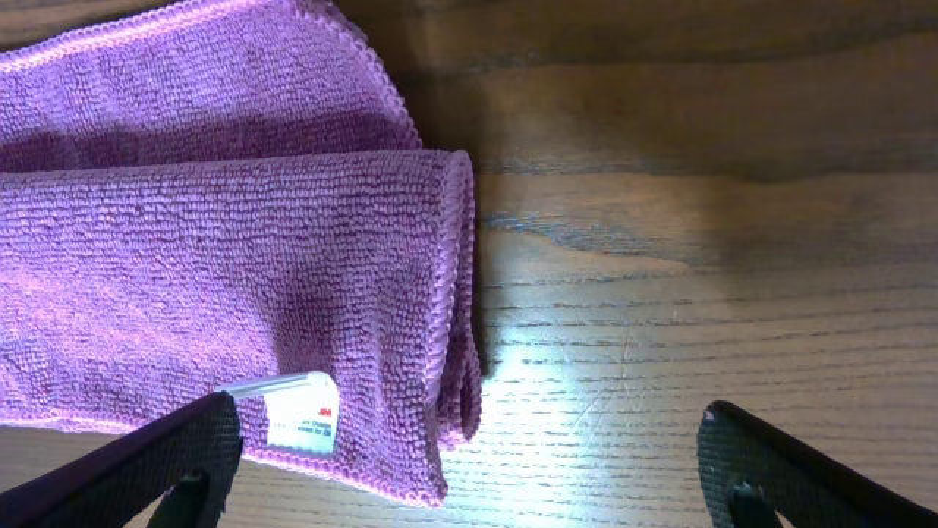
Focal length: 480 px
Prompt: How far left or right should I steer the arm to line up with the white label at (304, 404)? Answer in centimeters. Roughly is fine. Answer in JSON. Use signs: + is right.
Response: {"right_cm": -4}

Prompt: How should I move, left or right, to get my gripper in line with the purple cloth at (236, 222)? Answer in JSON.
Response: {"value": "left"}

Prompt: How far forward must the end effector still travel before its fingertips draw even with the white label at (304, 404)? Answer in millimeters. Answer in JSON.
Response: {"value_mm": 21}

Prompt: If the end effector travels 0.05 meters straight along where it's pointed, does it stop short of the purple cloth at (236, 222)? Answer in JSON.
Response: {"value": false}

